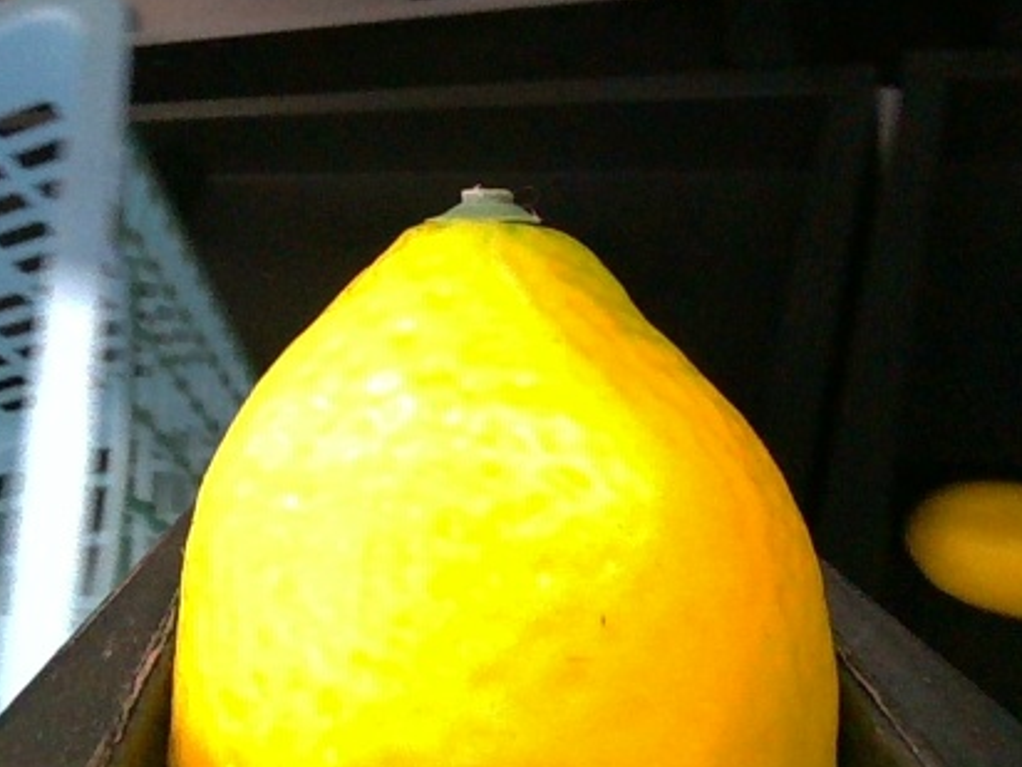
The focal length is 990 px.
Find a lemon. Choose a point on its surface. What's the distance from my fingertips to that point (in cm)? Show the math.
Where the fingertips would meet: pixel (475, 539), depth ≈ 10.0 cm
Lemon: pixel (504, 639), depth ≈ 6.2 cm
Ahead = object depth - fingertip depth = 6.2 - 10.0 = -3.8 cm
Right of the fingertips ≈ -0.1 cm
Down from the fingertips ≈ -0.2 cm
Distance = sqrt(ahead^2 + right^2 + down^2) = sqrt((-3.8)^2 + (-0.1)^2 + (-0.2)^2) = 3.8 cm
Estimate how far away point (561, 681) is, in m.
0.061
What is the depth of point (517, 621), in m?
0.062
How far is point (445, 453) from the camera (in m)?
0.067
